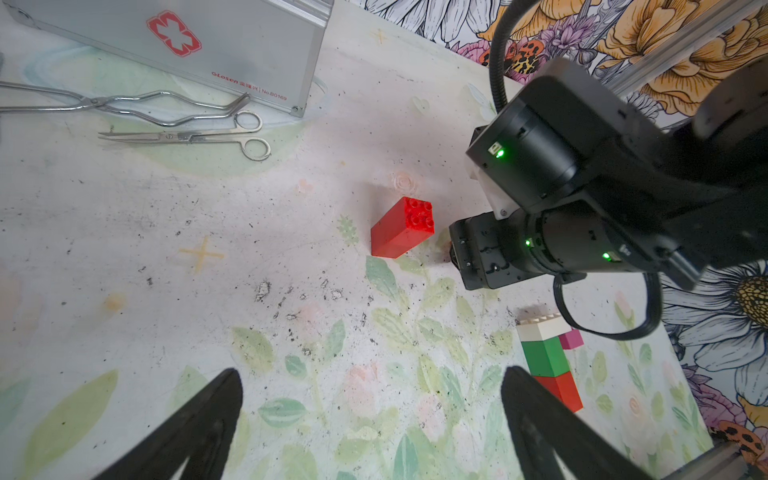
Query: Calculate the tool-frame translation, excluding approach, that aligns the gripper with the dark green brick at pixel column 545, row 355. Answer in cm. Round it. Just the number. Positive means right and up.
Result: [21, -18]
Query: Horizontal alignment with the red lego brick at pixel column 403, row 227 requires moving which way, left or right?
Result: right
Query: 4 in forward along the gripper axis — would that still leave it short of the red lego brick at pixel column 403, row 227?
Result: Yep
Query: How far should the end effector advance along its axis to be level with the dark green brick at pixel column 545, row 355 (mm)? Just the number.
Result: 165
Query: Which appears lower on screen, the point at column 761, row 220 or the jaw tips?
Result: The jaw tips
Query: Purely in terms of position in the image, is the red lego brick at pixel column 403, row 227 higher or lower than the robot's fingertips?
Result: Higher
